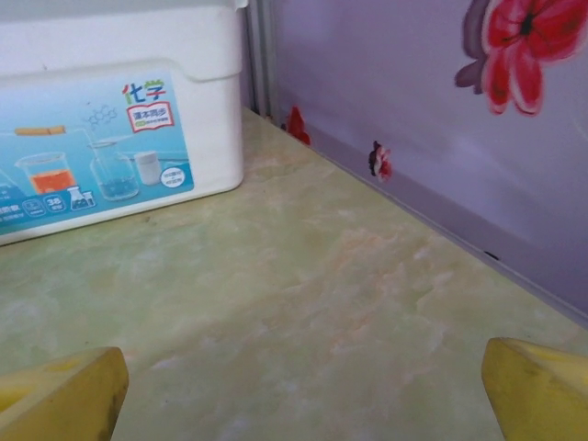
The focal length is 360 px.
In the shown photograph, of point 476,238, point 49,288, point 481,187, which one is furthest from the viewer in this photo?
point 476,238

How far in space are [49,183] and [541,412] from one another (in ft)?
0.983

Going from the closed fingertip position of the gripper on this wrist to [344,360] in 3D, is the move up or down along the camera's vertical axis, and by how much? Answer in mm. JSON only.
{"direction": "down", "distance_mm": 38}

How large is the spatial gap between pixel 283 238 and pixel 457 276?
12.5 centimetres

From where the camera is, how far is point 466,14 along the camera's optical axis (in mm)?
267

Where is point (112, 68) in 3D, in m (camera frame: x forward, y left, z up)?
(0.227, 0.118, 0.098)

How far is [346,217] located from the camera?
0.965 ft

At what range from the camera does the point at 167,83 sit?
24.7cm

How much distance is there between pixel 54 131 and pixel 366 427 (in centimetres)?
25.8

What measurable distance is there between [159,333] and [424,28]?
0.311 m

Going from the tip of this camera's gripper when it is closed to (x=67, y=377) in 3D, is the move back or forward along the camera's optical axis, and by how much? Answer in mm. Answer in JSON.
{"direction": "back", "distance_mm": 19}

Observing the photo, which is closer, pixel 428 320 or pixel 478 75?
pixel 428 320

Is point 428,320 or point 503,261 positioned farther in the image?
point 503,261

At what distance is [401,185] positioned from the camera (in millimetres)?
391

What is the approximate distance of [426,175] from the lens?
14.01 inches

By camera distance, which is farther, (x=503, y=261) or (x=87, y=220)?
(x=503, y=261)

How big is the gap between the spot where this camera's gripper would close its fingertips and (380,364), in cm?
11.1

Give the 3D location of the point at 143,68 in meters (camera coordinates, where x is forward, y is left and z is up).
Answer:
(0.235, 0.101, 0.101)

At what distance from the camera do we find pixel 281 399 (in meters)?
0.174

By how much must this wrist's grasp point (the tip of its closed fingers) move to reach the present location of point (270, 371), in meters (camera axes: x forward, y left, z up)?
(0.093, 0.015, -0.042)

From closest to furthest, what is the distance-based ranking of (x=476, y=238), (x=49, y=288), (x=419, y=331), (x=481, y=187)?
1. (x=419, y=331)
2. (x=49, y=288)
3. (x=481, y=187)
4. (x=476, y=238)

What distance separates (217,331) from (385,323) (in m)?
0.098

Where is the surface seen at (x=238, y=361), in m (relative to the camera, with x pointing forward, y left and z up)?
(0.191, 0.031, -0.075)

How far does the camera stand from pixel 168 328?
21.0 cm

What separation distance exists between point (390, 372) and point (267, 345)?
6.7 centimetres

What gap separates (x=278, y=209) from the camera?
1.008 ft

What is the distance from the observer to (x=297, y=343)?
0.654ft
